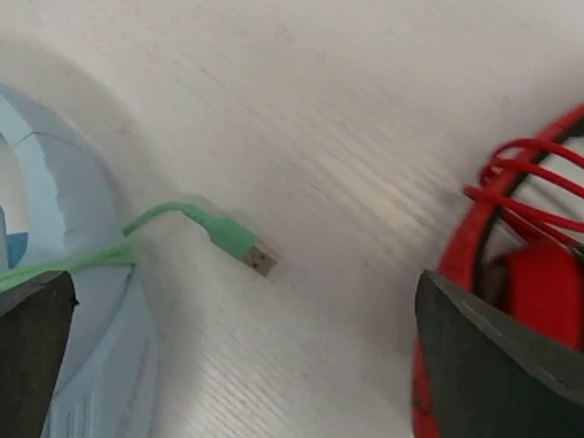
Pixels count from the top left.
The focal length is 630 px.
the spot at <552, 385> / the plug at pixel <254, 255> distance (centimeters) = 17.9
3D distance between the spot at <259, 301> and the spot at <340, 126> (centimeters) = 7.9
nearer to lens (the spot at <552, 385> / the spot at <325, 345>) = spot at <552, 385>
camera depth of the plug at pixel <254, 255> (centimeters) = 25.8
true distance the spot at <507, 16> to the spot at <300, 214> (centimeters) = 11.5
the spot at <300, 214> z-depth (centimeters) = 26.0
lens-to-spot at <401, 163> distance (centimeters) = 25.6
